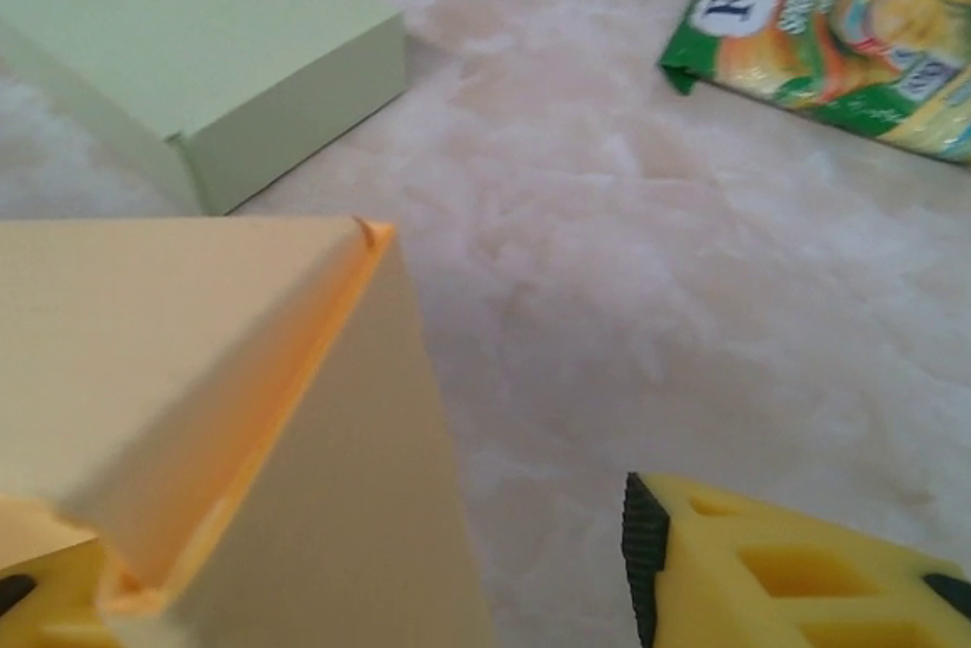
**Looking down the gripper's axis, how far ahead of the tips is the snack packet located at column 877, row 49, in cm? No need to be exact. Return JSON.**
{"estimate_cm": 22}

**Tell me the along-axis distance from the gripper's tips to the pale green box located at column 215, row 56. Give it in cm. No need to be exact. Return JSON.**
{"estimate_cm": 18}

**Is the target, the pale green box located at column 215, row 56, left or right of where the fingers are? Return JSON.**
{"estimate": "left"}

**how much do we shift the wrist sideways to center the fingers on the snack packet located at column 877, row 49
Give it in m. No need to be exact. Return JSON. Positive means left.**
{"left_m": -0.17}

